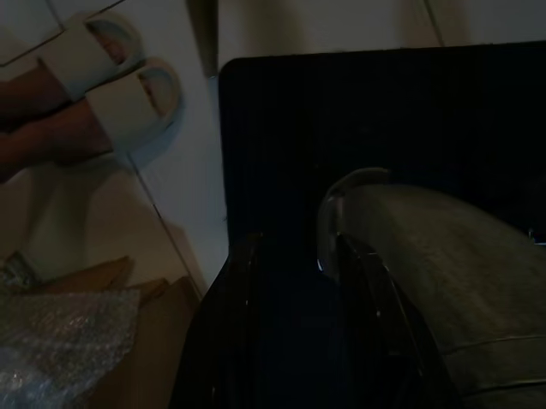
range to the spot at pixel 121,260 (mm): 608
more distant: the spot at pixel 15,394 or the spot at pixel 22,255: spot at pixel 22,255
the spot at pixel 126,353 observed depth (mm): 436
d(the black mat at pixel 359,128, the spot at pixel 15,394) (mm): 589
the black mat at pixel 359,128 depth (mm): 631
the spot at pixel 147,108 distance from lens (mm): 570
the spot at pixel 223,218 camera range (mm): 651
